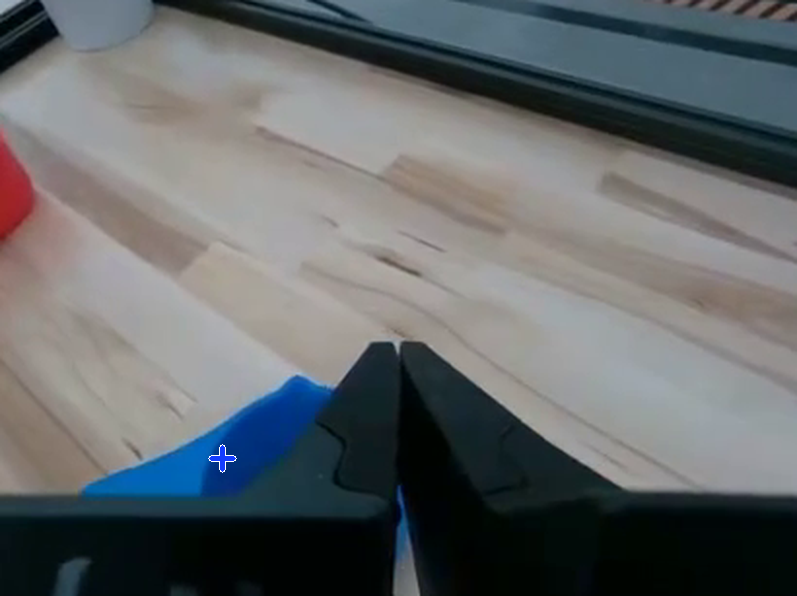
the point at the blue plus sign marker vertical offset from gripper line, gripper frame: 4.1 inches down
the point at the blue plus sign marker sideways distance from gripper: 2.2 inches left
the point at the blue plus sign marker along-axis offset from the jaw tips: 4.2 inches
